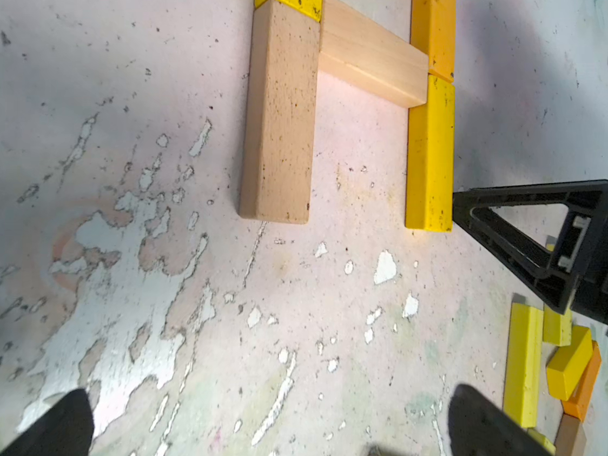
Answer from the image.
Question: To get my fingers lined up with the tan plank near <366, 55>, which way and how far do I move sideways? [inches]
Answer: right 2.0 in

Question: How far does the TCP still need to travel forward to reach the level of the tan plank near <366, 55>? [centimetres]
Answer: 13.5 cm

